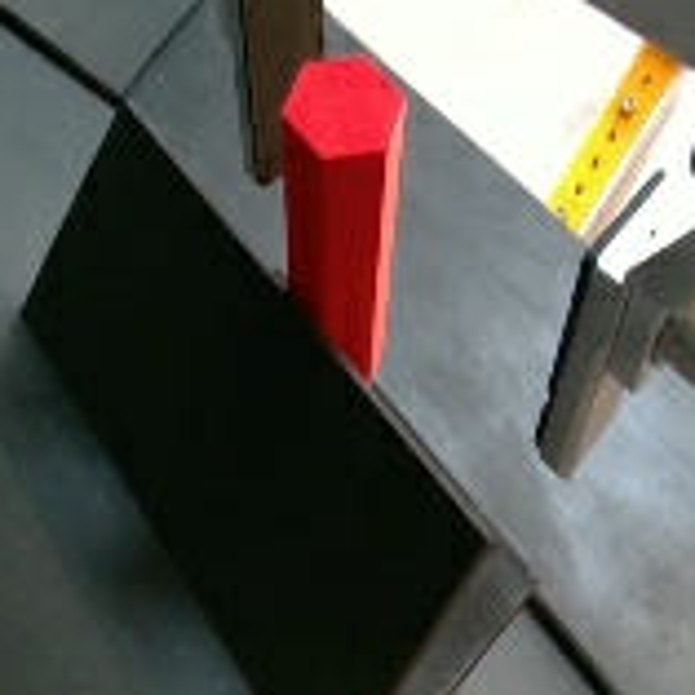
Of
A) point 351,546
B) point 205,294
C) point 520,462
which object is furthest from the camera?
point 520,462

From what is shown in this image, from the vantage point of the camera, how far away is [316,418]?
13.7 centimetres

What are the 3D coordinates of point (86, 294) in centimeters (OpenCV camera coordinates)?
(-6.3, -0.9, 17.0)

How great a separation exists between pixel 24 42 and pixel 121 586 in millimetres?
383

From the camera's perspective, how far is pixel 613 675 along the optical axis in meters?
0.316

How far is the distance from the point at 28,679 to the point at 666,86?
0.543m

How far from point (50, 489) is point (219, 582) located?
0.117ft

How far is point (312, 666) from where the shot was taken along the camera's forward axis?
0.130m

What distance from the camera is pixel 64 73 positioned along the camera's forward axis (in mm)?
462

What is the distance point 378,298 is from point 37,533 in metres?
0.074

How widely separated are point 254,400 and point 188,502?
23 millimetres

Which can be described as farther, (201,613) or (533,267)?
(533,267)

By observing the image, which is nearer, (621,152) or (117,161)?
(117,161)

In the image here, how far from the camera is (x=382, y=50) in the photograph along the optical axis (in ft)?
2.036

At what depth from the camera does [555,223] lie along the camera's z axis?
1.598ft

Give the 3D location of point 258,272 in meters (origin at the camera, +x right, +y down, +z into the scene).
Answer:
(-0.018, -0.012, 0.147)

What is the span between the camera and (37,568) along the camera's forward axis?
0.117 m

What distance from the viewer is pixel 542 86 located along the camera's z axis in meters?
0.574

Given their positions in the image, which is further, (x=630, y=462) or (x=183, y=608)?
(x=630, y=462)

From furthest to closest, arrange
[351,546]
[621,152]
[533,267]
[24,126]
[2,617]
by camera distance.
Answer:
[621,152] → [533,267] → [24,126] → [351,546] → [2,617]

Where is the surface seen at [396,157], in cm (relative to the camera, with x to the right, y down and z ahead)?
(0.9, -2.6, 13.1)

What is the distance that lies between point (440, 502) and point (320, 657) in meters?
0.032

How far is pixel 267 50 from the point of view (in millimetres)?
147
